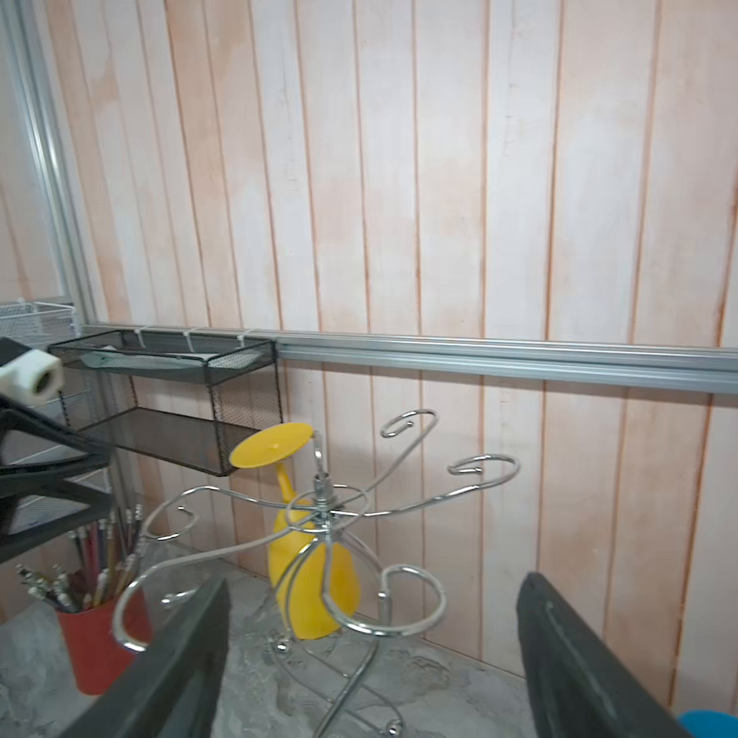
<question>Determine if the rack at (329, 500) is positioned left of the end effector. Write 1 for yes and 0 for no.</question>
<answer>1</answer>
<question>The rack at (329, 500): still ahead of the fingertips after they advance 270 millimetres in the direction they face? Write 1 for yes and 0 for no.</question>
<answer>0</answer>
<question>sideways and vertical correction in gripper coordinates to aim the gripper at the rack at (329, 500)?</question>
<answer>left by 26 millimetres and down by 110 millimetres</answer>
